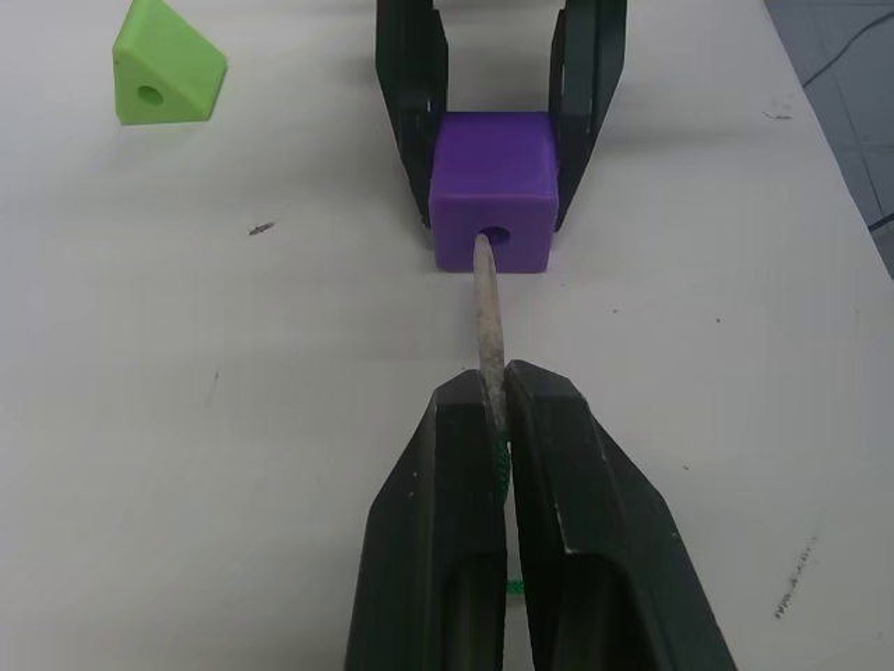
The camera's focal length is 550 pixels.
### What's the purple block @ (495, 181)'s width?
0.028m

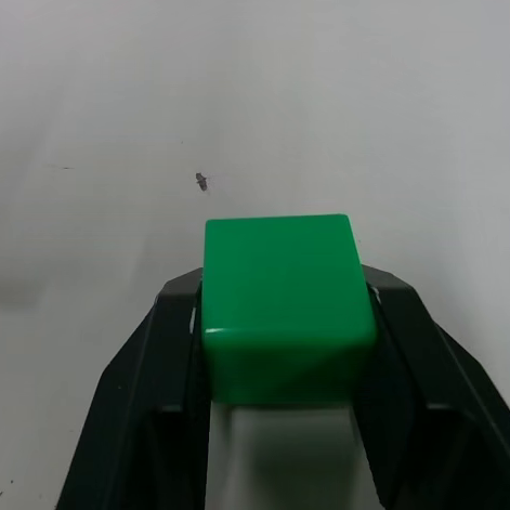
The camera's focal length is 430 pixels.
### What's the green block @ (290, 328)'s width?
0.028m

